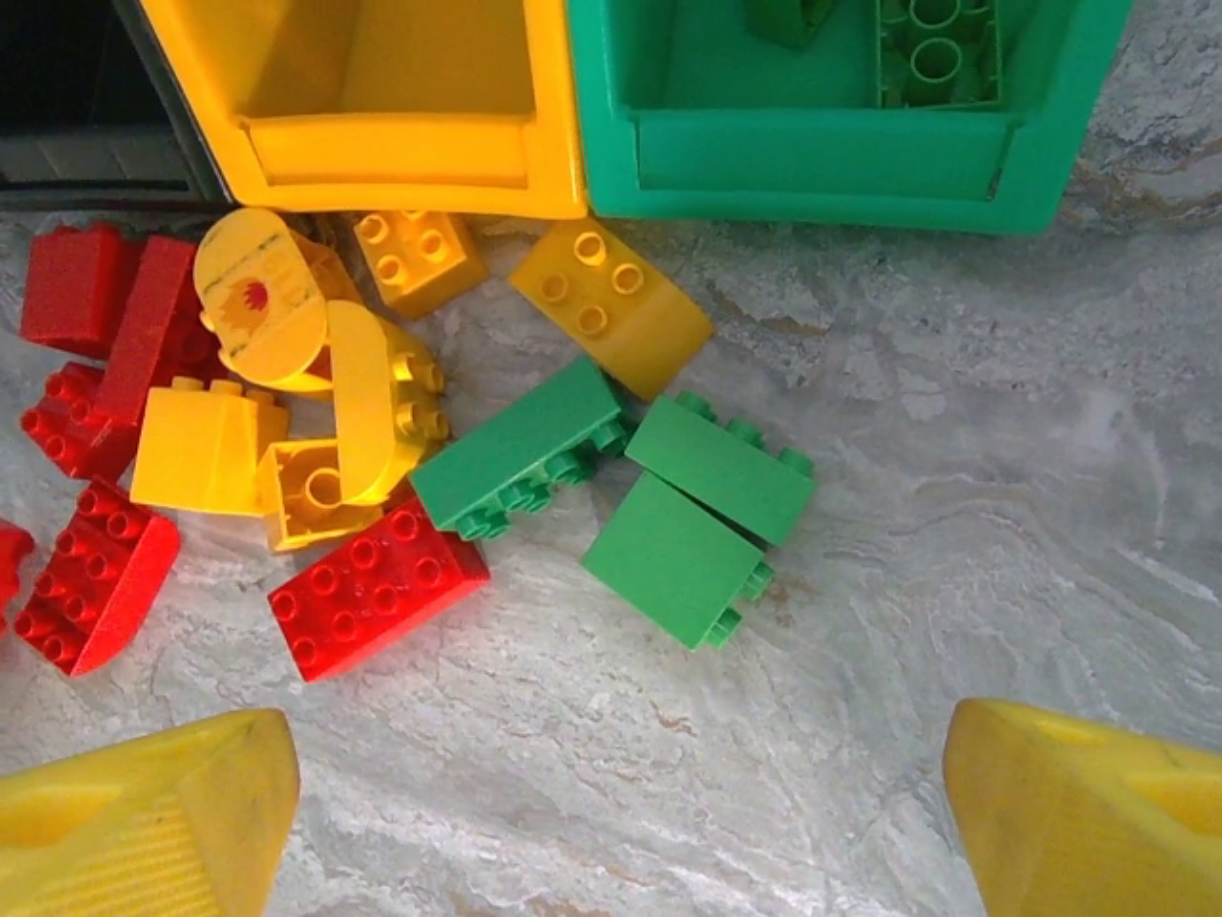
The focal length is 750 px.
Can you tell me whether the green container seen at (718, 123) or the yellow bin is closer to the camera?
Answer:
The green container.
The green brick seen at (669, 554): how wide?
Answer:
3.8 centimeters.
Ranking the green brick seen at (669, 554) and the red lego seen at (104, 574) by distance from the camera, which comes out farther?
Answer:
The red lego.
